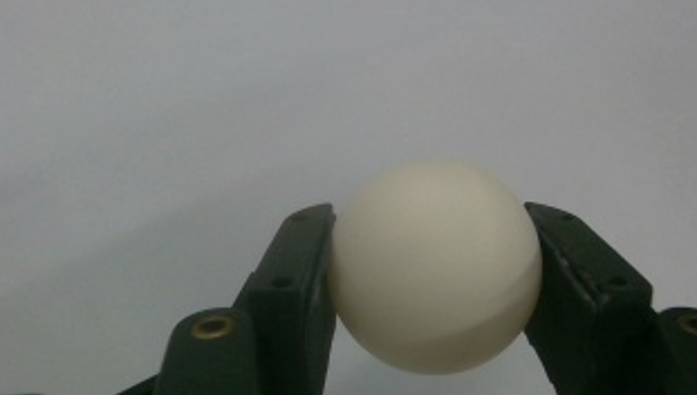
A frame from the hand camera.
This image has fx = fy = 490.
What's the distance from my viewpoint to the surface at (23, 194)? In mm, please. 181 mm, roughly.
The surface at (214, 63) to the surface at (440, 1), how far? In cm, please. About 14.1 cm, straight-line.
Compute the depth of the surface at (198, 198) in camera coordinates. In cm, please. 19.2 cm, roughly.
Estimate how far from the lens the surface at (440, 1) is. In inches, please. The camera is 11.3 in from the surface at (440, 1).
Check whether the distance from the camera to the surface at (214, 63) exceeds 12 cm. Yes.
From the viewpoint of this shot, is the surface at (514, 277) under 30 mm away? No.
